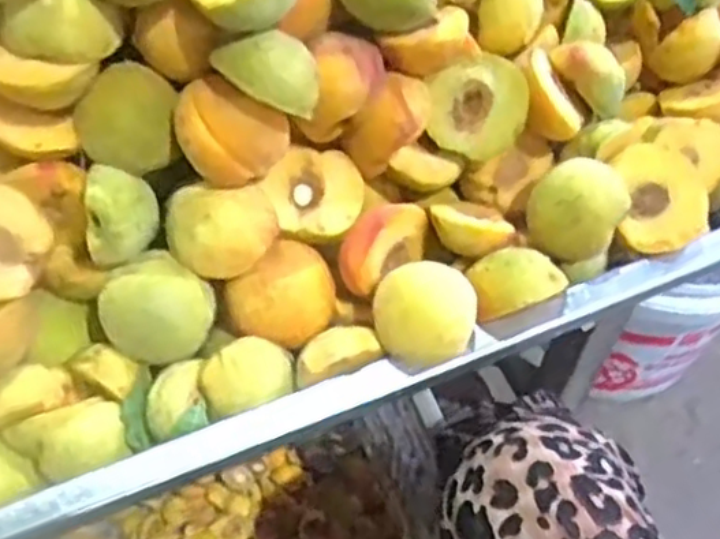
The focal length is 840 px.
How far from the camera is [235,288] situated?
1.612 ft

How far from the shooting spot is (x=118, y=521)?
0.86m

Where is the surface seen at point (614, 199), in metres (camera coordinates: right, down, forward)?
(0.158, -0.043, 0.520)

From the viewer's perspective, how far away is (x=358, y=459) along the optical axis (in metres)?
0.89

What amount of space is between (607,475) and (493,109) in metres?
0.23

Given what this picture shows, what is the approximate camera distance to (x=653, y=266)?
53.9 centimetres

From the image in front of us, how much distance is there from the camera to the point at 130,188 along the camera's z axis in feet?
1.54

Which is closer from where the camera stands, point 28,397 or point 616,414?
point 28,397

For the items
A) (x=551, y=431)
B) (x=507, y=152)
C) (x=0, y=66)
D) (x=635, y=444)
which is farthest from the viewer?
(x=635, y=444)

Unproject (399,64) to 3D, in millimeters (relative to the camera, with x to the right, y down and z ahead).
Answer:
(24, -124, 510)

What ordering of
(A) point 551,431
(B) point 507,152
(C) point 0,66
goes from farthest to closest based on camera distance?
(B) point 507,152 > (A) point 551,431 > (C) point 0,66

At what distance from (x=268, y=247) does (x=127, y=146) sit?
0.10 metres

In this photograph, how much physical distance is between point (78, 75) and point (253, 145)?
9.7 centimetres

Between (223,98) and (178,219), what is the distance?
7.2 centimetres

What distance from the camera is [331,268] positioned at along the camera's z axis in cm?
51.7

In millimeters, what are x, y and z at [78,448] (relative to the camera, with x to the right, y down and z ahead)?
(-149, 95, 446)

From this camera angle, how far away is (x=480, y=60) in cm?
51.1

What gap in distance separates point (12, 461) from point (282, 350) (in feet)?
0.52

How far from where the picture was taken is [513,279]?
48.8 cm

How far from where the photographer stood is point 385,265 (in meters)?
0.52

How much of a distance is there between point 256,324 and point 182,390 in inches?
2.20

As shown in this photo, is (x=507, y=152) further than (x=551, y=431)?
Yes

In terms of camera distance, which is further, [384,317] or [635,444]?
[635,444]
